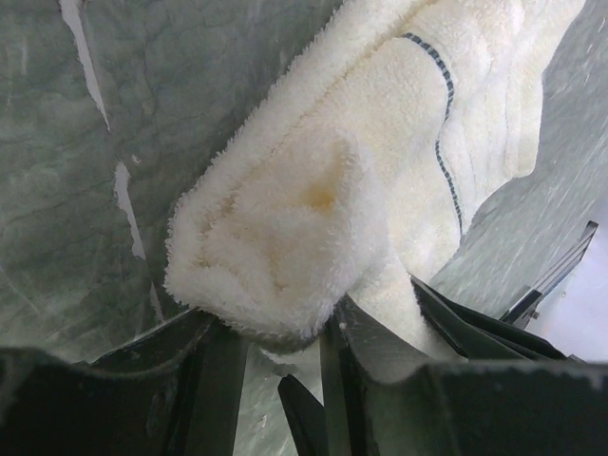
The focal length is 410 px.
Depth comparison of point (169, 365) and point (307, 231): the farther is point (307, 231).
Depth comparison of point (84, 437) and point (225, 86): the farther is point (225, 86).
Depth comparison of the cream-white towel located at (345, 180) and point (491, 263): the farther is point (491, 263).
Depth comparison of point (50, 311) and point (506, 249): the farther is point (506, 249).
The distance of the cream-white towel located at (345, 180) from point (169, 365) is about 7.1 centimetres.
